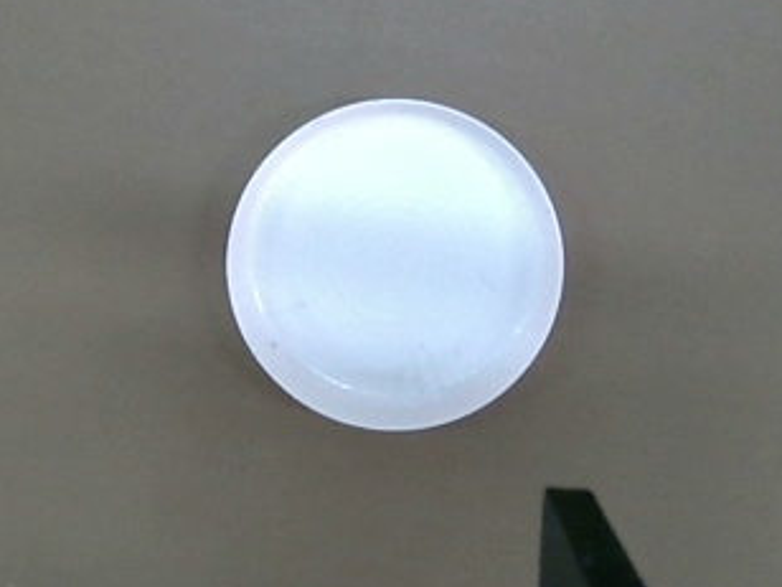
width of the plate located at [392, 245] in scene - 18.4 cm
